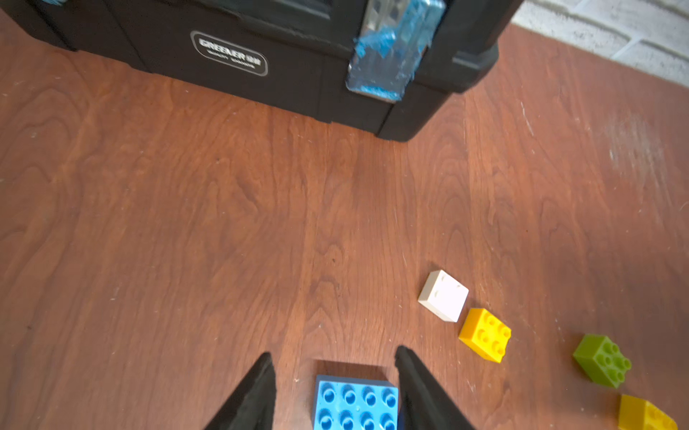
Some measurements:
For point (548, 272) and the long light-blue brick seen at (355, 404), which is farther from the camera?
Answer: Point (548, 272)
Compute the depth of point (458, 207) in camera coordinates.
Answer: 0.268 m
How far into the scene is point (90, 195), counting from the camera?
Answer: 0.201 m
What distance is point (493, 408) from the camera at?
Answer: 0.216 m
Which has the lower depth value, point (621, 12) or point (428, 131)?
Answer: Point (428, 131)
